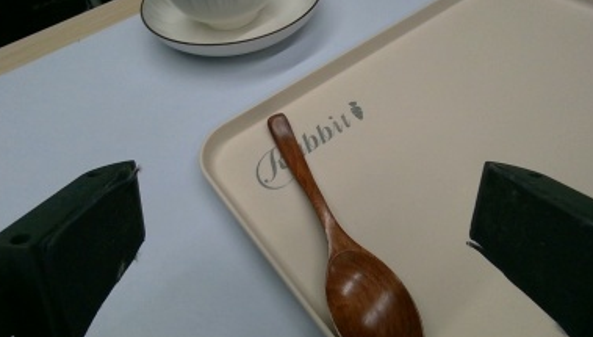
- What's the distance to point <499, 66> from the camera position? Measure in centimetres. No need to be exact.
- Approx. 29 cm
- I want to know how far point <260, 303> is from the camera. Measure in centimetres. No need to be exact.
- Approx. 19 cm
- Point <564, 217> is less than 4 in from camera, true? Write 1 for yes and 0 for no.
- 1
